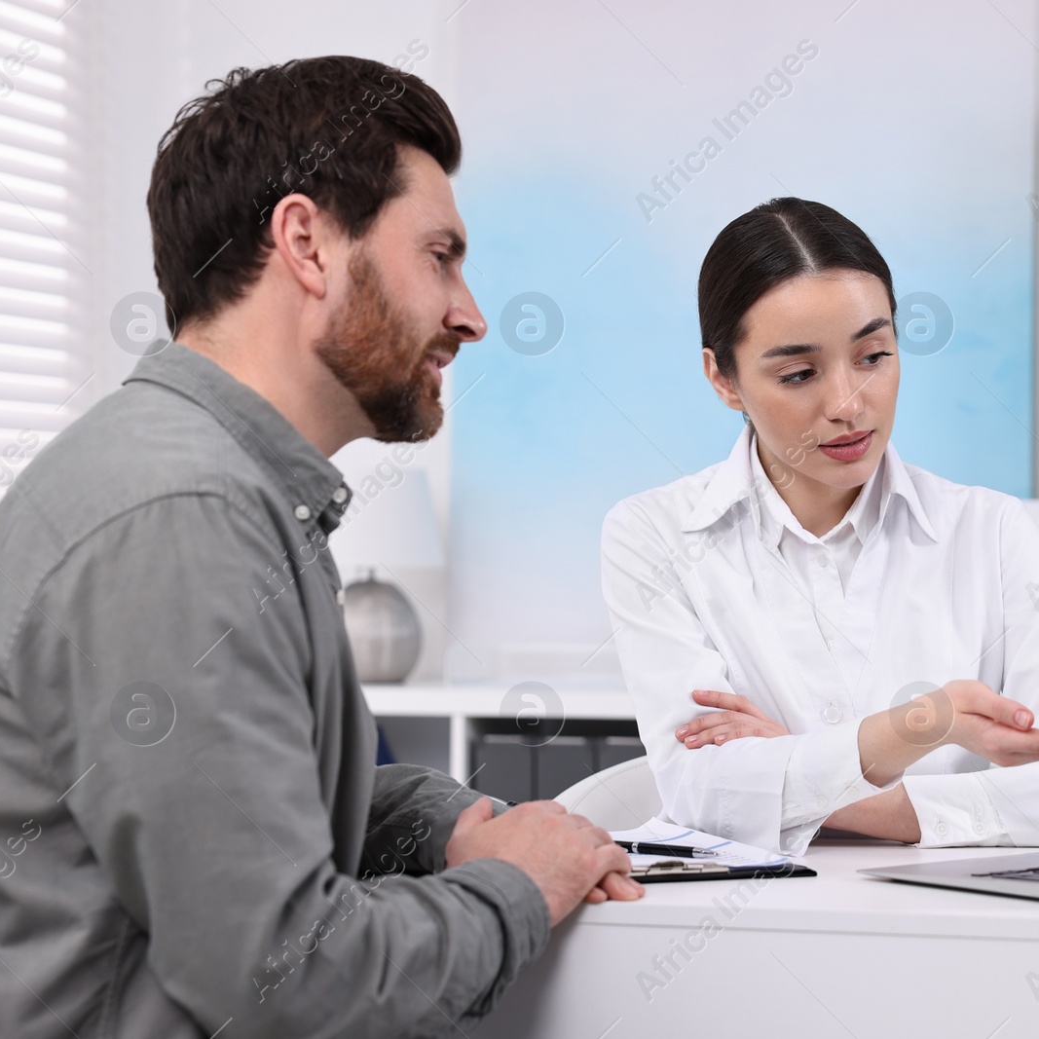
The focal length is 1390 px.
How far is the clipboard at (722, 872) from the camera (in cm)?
113.8
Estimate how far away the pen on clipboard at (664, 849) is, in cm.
124.0
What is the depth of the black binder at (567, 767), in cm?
278.1
